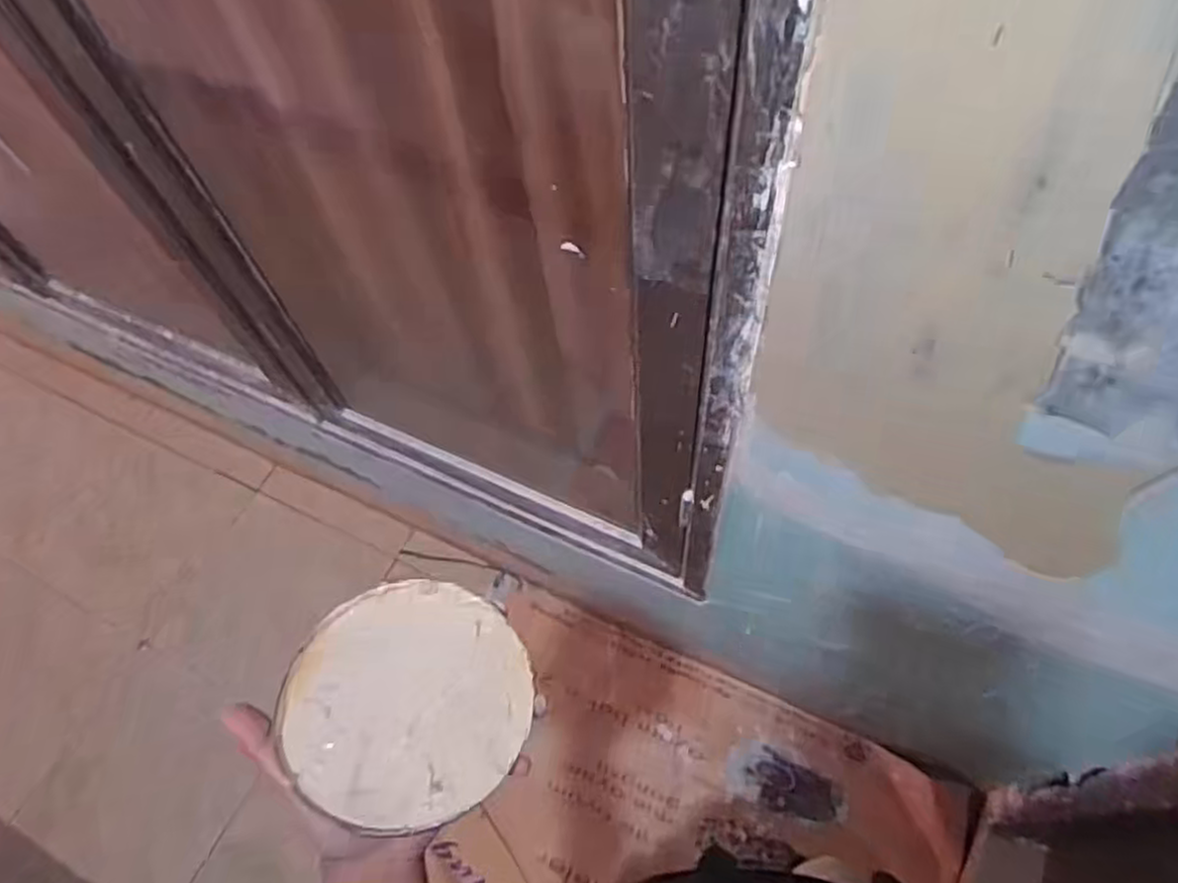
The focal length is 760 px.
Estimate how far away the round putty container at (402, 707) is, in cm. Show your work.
Endpoints: (275, 705), (534, 705)
Physical span ≈ 15.6 cm
Apparent span = 534 - 275 = 259 px
Distance from the camera = focal length * physical span / apparent span = 760 * 15.6 / 259 = 45.8 cm
